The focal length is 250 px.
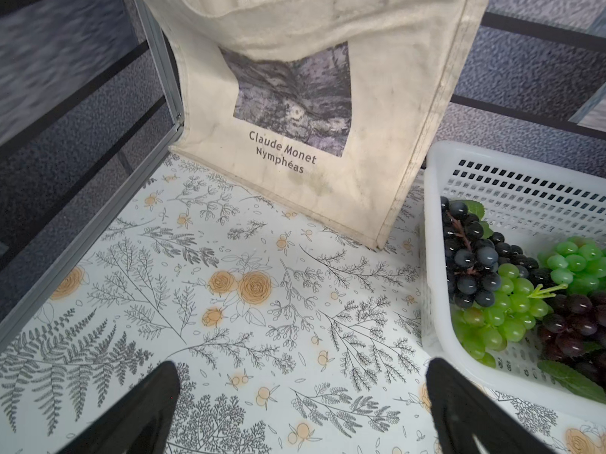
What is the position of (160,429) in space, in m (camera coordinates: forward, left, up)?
(0.083, 0.047, -0.062)

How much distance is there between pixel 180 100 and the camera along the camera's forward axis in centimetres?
46.9

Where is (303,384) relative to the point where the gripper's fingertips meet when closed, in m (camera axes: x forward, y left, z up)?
(0.164, -0.002, -0.099)

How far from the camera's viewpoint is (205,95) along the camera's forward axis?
0.36 metres

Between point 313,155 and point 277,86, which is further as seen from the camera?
point 313,155

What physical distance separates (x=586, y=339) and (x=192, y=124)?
21.28 inches

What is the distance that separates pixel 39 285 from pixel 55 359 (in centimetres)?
10.2

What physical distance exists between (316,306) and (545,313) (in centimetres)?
24.3

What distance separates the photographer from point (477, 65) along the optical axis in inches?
13.64

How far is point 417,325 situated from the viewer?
0.30 metres

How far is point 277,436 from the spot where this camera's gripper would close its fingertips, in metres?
0.19

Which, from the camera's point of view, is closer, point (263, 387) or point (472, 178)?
point (263, 387)

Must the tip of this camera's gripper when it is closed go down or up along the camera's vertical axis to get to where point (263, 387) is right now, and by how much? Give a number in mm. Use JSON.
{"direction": "down", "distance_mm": 99}

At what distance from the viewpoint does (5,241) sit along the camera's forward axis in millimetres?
281

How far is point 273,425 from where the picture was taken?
239 millimetres

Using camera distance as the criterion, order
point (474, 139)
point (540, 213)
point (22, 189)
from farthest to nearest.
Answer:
1. point (474, 139)
2. point (540, 213)
3. point (22, 189)

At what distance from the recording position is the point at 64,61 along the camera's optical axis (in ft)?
0.96

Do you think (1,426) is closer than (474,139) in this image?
Yes

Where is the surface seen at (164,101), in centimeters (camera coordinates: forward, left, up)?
(46.6, 25.5, 21.8)

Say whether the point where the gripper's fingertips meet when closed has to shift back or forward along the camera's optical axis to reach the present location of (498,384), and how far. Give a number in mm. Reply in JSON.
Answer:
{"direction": "forward", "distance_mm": 86}

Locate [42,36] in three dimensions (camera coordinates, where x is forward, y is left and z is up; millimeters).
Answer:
(267, 278, 190)

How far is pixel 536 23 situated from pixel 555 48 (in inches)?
1.61

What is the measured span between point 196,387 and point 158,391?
19.9 centimetres

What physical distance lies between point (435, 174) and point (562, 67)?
231 millimetres

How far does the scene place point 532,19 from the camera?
0.998ft

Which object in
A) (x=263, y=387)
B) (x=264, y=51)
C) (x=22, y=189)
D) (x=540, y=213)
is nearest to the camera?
(x=264, y=51)

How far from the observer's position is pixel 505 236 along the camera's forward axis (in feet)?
1.23
